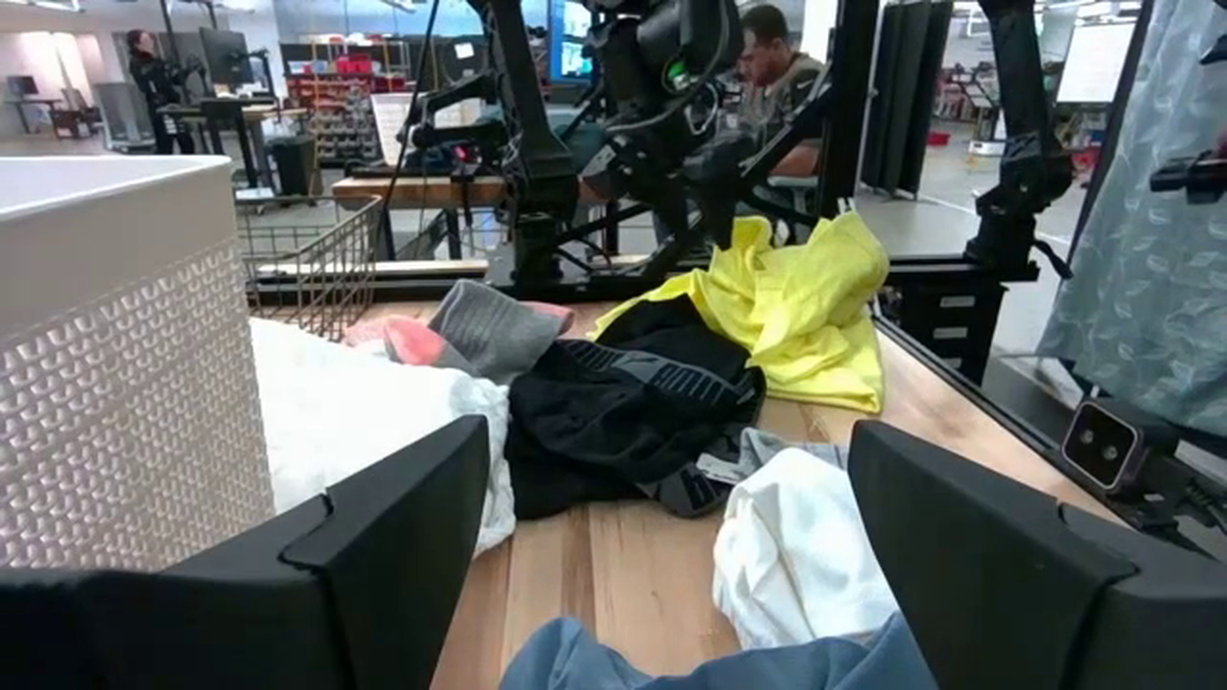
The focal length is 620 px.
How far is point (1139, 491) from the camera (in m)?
0.424
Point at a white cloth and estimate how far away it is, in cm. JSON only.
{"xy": [351, 403], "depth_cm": 36.2}
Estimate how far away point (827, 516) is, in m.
0.279
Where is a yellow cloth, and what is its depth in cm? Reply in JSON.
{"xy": [781, 298], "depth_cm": 57.5}
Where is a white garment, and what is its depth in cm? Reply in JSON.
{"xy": [798, 587], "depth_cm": 26.8}
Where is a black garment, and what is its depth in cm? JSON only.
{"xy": [641, 399], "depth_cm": 43.1}
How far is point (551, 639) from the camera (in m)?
0.260
